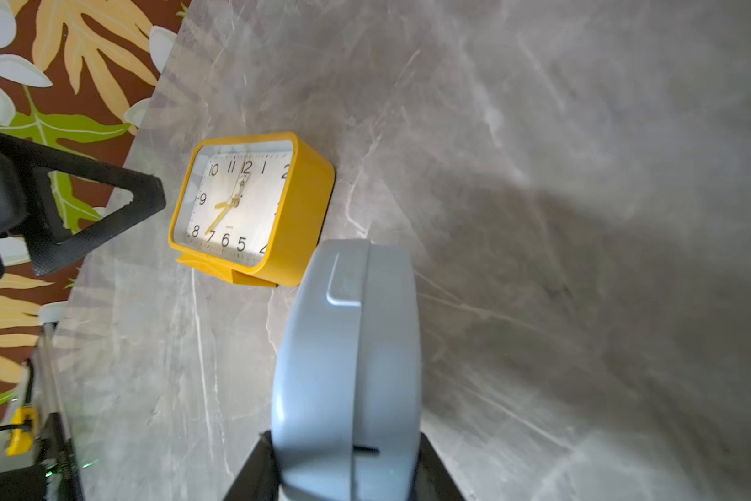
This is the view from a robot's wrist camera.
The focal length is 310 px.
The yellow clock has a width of 104 mm.
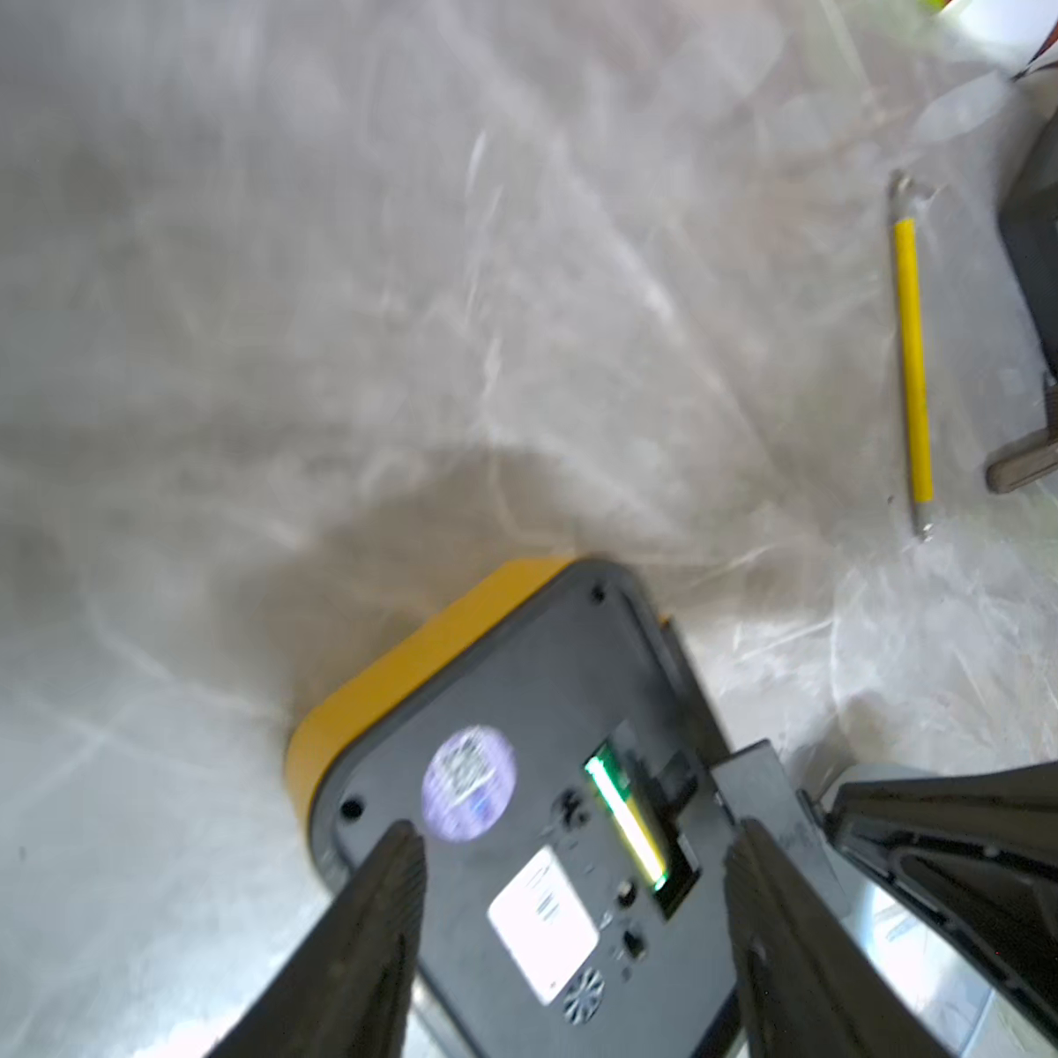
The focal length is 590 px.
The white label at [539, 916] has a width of 21 mm.
